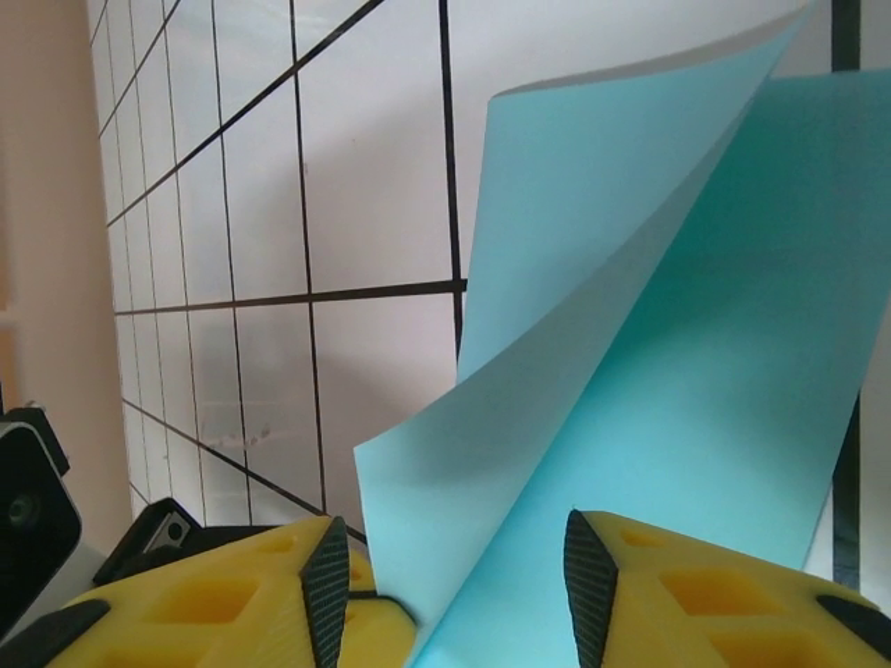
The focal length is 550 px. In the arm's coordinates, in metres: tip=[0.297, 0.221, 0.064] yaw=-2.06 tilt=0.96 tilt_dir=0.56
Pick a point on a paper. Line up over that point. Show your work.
Paper: pixel (668, 416)
Where the gripper would land: (634, 480)
Gap right in the image ≈ 0.009 m
Gap up in the image ≈ 0.016 m
Image right, in the arm's axes = (cos(yaw), sin(yaw)) = (cos(-2.06), sin(-2.06)) = (-0.470, -0.883)
Image up, in the arm's axes = (-sin(yaw), cos(yaw)) = (0.883, -0.470)
Move = gap right × image right + gap up × image up = 0.009 × (-0.470, -0.883) + 0.016 × (0.883, -0.470) = (0.010, -0.015) m
New position = tip + move = (0.297, 0.221) + (0.010, -0.015) = (0.307, 0.206) m
Length of the move = √(0.010² + (-0.015)²) = 0.018 m
Already lined up (within 0.02 m)? 0.018 < 0.02, so yes
